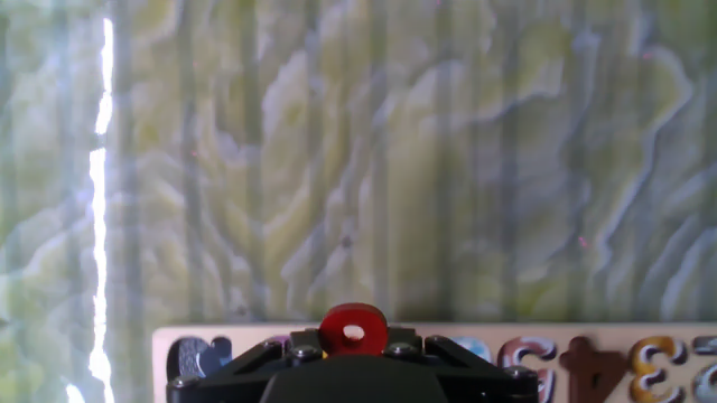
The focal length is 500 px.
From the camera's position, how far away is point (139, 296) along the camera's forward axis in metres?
0.316

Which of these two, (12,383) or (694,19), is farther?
(12,383)

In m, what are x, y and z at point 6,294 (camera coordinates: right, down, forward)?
(-0.224, 0.062, 0.319)

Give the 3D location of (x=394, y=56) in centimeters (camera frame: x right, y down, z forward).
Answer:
(1.9, -8.2, 29.7)

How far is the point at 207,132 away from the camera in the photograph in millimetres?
305

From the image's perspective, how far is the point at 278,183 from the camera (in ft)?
1.006

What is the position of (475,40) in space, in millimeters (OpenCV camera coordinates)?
(66, -90, 294)

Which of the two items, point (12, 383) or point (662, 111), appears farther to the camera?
point (12, 383)

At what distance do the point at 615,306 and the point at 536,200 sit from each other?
0.079 metres

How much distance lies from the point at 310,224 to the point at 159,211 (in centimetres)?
9.3

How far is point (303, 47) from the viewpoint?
299 mm

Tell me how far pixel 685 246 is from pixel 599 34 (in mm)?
134

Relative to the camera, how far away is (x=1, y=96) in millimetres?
309

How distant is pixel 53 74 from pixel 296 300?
0.658 ft

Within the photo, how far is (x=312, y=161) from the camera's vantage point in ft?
0.999

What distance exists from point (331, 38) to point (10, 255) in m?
0.240

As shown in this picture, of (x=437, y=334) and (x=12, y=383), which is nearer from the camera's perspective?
(x=437, y=334)

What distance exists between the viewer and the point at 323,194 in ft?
1.005

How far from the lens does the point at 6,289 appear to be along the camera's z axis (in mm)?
319

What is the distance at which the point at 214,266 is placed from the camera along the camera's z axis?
312mm

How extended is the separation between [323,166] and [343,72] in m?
0.057
